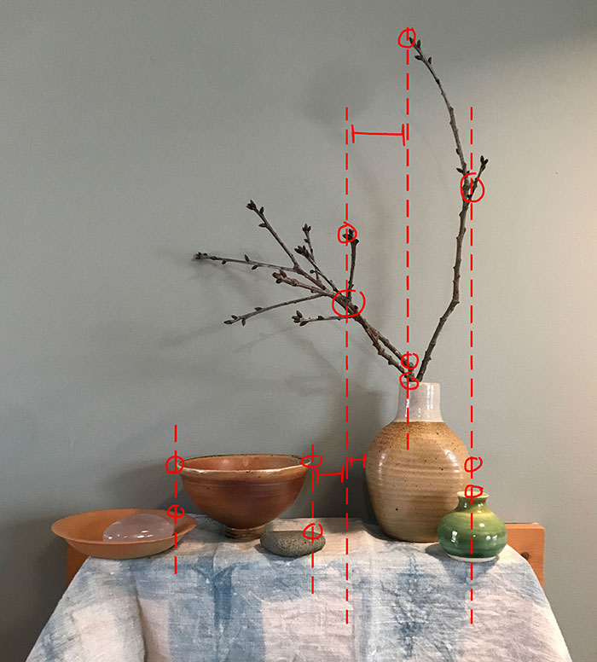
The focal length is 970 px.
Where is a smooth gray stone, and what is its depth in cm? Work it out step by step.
Position in the image: (290, 542)
Opposite edges: (260, 540), (323, 545)
Size in the image = sqrt((323 - 260)^2 + (545 - 540)^2) = 63 px
Real size: about 8.0 cm
Depth = focal length * real size / size in the image = 970 * 8.0 / 63 = 123.2 cm
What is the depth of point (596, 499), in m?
1.429
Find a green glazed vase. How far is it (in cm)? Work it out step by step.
Position in the image: (479, 531)
Opposite edges: (448, 513), (500, 551)
Size in the image = sqrt((500 - 448)^2 + (551 - 513)^2) = 64 px
Real size: about 8.1 cm
Depth = focal length * real size / size in the image = 970 * 8.1 / 64 = 122.8 cm
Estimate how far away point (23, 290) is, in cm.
141.6
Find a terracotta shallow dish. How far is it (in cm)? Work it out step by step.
Position in the image: (101, 519)
Opposite edges: (52, 530), (194, 528)
Size in the image = sqrt((194 - 52)^2 + (530 - 528)^2) = 142 px
Real size: about 18.6 cm
Depth = focal length * real size / size in the image = 970 * 18.6 / 142 = 127.1 cm
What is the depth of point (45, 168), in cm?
143.0
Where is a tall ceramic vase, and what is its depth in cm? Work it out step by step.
Position in the image: (415, 467)
Opposite edges: (408, 539), (424, 382)
Size in the image = sqrt((424 - 408)^2 + (539 - 382)^2) = 158 px
Real size: about 20.9 cm
Depth = focal length * real size / size in the image = 970 * 20.9 / 158 = 128.3 cm
